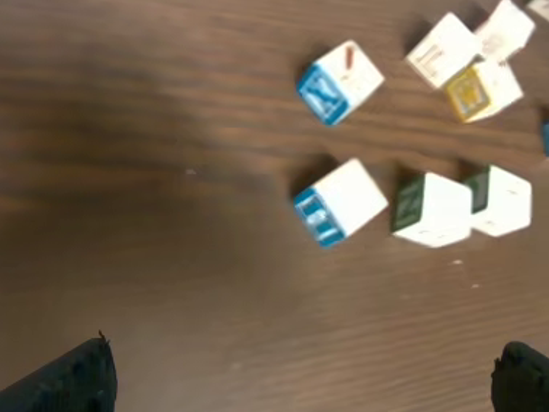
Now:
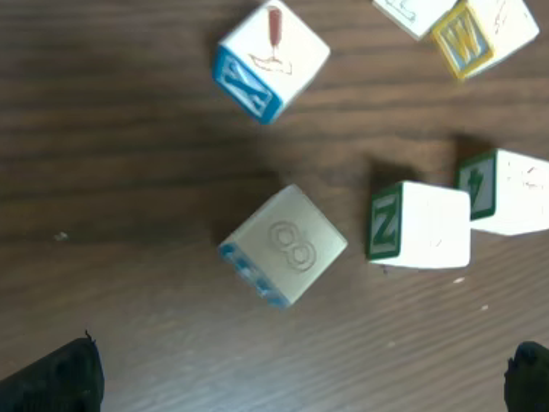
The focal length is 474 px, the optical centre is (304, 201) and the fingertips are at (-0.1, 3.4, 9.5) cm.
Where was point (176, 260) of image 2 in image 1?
[261, 205]
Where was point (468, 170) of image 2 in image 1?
[468, 181]
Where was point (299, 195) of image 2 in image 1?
[359, 165]
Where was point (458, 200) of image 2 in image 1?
[463, 193]
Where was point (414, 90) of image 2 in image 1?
[432, 124]
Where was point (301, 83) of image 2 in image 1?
[360, 99]
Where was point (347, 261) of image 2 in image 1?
[378, 231]
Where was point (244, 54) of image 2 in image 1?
[329, 70]
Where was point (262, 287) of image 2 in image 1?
[322, 231]
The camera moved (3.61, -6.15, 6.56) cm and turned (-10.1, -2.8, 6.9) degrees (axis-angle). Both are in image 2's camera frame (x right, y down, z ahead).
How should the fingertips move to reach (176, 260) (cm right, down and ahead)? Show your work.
In image 1: (261, 205)
Lens distortion: small
Corrected for the turn = (261, 205) rotated by (10.1, 2.8, -6.9) degrees = (280, 125)
Shift in y = 125 - 260 = -135 px
Pixels from centre = 125 - 201 = -76 px
Depth = (focal length * move down - pixels from centre * move ahead) / shift = (474 * (-6.15) - (-76) * 6.56) / (-135) = (-2915.1 - (-498.56)) / (-135) = -2416.54 / (-135) = 17.9 cm
Right of the camera = (x - centre x) * depth / focal length = (176 - 304) * 17.9 / 474 = -4.8 cm
Down from the camera = (y - centre y) * depth / focal length = (260 - 201) * 17.9 / 474 = 2.2 cm
Offset = (right, down, depth) - fingertips = (-4.8, 2.2, 17.9) - (-0.1, 3.4, 9.5) = (-4.7, -1.2, 8.4) cm
Between the fingers? no
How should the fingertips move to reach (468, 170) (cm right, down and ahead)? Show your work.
In image 1: (468, 181)
Lens distortion: small
Corrected for the turn = (468, 181) rotated by (10.1, 2.8, -6.9) degrees = (490, 73)
Shift in y = 73 - 170 = -97 px
Pixels from centre = 73 - 201 = -128 px
Depth = (focal length * move down - pixels from centre * move ahead) / shift = (474 * (-6.15) - (-128) * 6.56) / (-97) = (-2915.1 - (-839.68)) / (-97) = -2075.42 / (-97) = 21.4 cm
Right of the camera = (x - centre x) * depth / focal length = (468 - 304) * 21.4 / 474 = 7.4 cm
Down from the camera = (y - centre y) * depth / focal length = (170 - 201) * 21.4 / 474 = -1.4 cm
Offset = (right, down, depth) - fingertips = (7.4, -1.4, 21.4) - (-0.1, 3.4, 9.5) = (7.5, -4.8, 11.9) cm
Between the fingers? no
